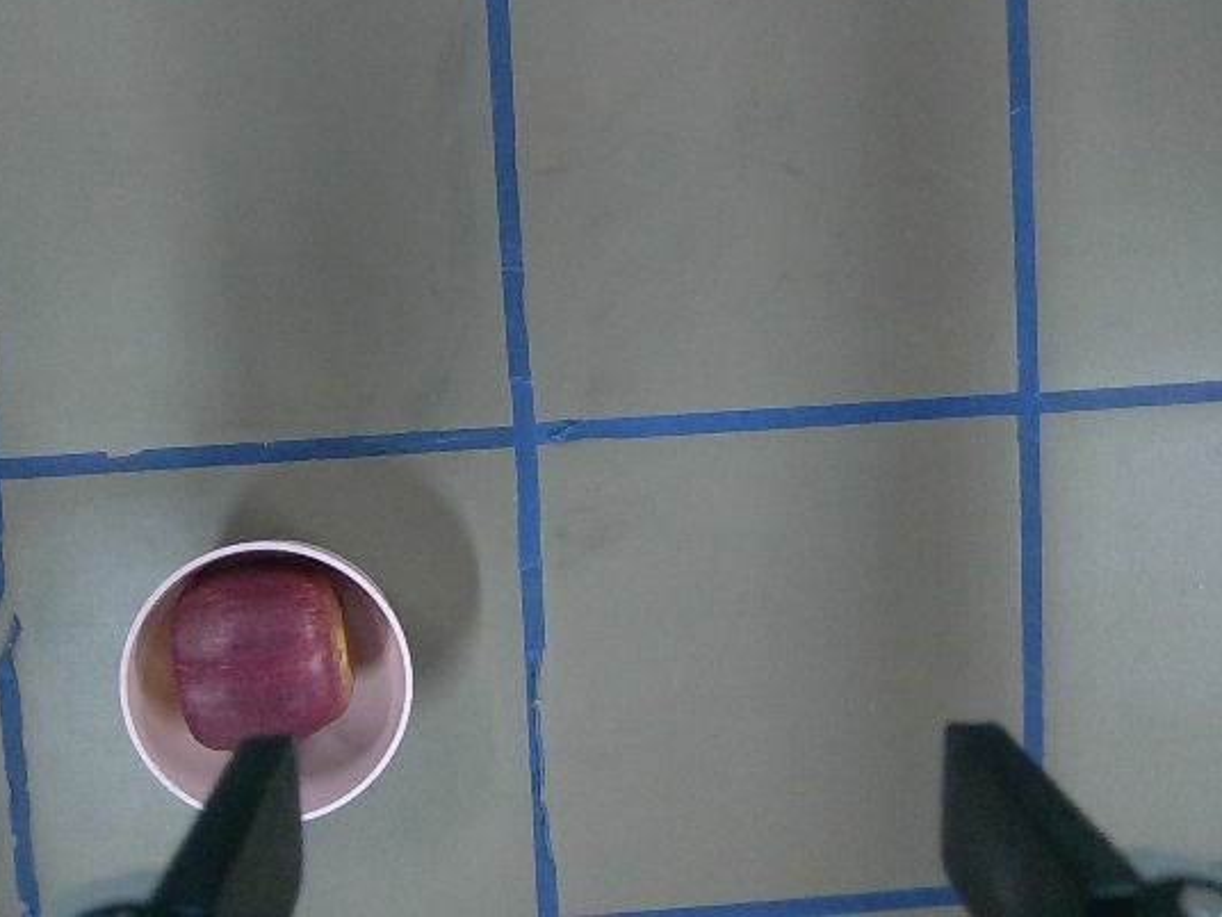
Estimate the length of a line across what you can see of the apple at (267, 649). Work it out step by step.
Actual size ≈ 7.1 cm
Edge pixels: (173, 664), (344, 637)
Apparent size = √((344 - 173)² + (664 - 637)²) = 173 px
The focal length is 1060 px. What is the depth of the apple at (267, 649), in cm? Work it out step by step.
Distance from the camera = focal length · actual size / apparent size = 1060 · 7.1 / 173 = 43.5 cm
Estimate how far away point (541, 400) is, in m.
0.488
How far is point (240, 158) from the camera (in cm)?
47.5
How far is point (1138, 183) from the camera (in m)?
0.490
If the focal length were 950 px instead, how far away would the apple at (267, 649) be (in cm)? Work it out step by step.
Distance from the camera = focal length · actual size / apparent size = 950 · 7.1 / 173 = 39.0 cm
